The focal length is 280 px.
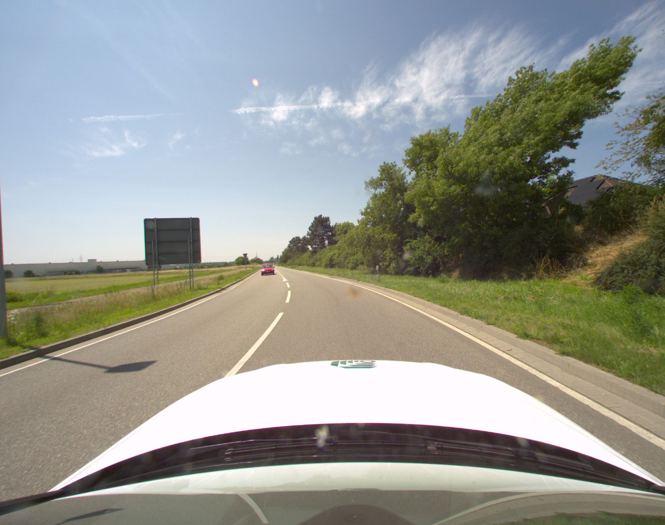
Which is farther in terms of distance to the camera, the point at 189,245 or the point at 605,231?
the point at 189,245

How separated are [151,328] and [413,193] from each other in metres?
13.4

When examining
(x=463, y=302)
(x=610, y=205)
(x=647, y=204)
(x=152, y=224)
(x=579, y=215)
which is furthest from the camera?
(x=152, y=224)

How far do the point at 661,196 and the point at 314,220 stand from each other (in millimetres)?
63603

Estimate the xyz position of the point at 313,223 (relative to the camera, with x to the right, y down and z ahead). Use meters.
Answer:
(-4.49, -9.99, 70.43)

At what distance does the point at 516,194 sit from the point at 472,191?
6.70 feet

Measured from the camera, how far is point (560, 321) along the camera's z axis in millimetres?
5247

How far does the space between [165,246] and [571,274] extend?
21.9 meters

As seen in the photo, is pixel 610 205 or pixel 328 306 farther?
pixel 610 205

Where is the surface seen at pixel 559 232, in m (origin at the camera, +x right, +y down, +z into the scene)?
(9.74, -1.26, 11.16)

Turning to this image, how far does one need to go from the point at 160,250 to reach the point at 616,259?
73.9ft

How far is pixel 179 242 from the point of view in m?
18.7

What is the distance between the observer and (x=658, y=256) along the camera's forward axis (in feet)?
25.1

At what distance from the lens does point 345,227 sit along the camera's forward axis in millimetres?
68037

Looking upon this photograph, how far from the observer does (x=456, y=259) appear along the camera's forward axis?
1813 cm

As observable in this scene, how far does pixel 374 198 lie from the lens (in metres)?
24.3

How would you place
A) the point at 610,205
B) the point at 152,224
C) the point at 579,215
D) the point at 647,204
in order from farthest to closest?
the point at 152,224 > the point at 579,215 > the point at 610,205 > the point at 647,204

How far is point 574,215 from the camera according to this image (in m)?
12.8

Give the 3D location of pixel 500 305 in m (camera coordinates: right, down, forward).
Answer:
(4.49, 1.13, 7.08)

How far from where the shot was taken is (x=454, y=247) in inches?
649

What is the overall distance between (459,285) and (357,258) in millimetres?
22877

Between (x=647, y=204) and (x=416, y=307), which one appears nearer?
(x=416, y=307)

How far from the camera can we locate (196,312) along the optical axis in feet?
32.2
